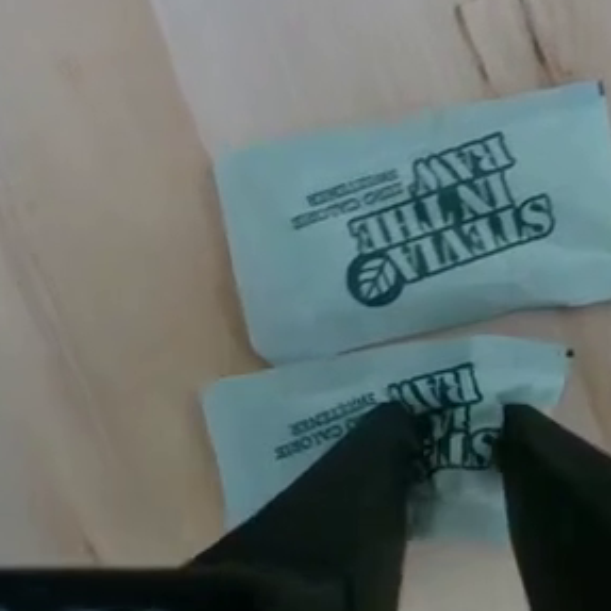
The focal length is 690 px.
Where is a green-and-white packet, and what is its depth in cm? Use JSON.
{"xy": [424, 224], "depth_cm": 9.5}
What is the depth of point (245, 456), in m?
0.10
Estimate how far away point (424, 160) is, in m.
0.09
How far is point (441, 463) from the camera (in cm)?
9.8
